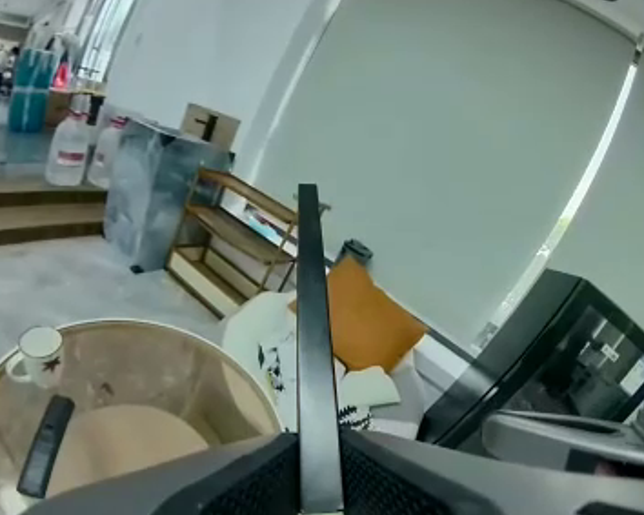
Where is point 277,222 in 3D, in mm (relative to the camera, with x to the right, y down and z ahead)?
(-312, -248, 1934)

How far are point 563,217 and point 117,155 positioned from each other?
2.426m

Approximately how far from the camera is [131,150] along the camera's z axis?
4.277 feet

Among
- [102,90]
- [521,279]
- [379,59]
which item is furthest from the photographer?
[102,90]

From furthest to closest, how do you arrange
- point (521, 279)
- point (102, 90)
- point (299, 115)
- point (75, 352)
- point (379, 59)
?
point (102, 90)
point (299, 115)
point (379, 59)
point (521, 279)
point (75, 352)

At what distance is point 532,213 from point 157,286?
2.009 meters

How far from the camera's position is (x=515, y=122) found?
3.928ft

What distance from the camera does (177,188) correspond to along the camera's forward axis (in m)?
1.367

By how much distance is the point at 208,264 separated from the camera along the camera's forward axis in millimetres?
1726

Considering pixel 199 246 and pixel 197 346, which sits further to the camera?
pixel 199 246

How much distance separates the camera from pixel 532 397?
0.580 metres

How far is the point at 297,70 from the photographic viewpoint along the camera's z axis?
5.303ft

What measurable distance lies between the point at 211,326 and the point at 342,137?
1.288 metres

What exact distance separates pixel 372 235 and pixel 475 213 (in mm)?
567

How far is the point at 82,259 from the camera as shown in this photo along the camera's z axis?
1250 millimetres

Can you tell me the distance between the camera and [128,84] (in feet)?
6.991

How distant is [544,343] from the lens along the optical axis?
578mm

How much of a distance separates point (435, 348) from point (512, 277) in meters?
0.561

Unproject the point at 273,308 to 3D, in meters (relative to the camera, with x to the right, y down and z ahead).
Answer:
(-0.214, 0.224, 1.190)

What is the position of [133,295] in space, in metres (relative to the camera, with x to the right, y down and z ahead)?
(-0.964, 0.171, 1.228)

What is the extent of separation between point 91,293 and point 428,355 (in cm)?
170.6

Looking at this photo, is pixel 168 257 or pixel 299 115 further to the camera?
pixel 299 115

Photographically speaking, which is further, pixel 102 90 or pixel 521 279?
pixel 102 90
